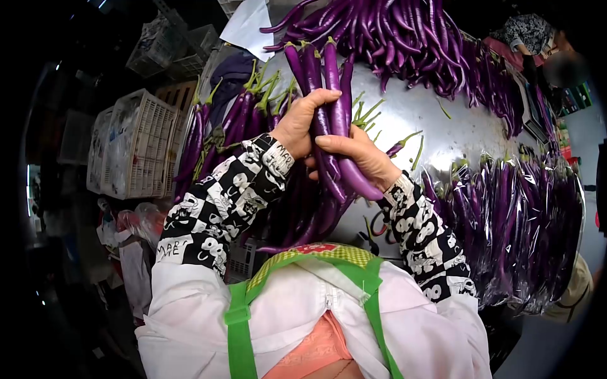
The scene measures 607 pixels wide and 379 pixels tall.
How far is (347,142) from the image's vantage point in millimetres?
243

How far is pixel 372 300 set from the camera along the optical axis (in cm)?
18.5

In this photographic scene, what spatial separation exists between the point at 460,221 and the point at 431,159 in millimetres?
216

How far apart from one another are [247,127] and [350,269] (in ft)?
1.362

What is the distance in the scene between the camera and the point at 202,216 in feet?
0.821

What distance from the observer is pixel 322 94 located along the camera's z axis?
243 millimetres

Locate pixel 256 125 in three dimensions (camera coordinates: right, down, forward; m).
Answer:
(-0.115, -0.156, 0.451)

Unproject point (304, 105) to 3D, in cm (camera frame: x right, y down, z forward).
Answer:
(0.1, -11.3, 24.5)

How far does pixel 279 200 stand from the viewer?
1.457ft

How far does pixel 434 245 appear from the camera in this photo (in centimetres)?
25.0

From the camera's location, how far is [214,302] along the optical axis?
175 mm

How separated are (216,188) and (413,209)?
286 millimetres

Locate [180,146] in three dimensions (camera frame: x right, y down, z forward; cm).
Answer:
(-42.8, -14.8, 56.8)

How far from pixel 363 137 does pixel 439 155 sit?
0.416 meters

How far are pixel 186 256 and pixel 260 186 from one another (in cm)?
14.2

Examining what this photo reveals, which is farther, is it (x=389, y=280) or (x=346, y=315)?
(x=389, y=280)

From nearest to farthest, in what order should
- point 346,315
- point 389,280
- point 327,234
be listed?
point 346,315, point 389,280, point 327,234

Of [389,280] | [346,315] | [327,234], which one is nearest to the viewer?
[346,315]

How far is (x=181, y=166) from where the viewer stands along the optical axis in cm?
56.1

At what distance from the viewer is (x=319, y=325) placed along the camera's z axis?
0.171 metres

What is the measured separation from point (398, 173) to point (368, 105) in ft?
1.172
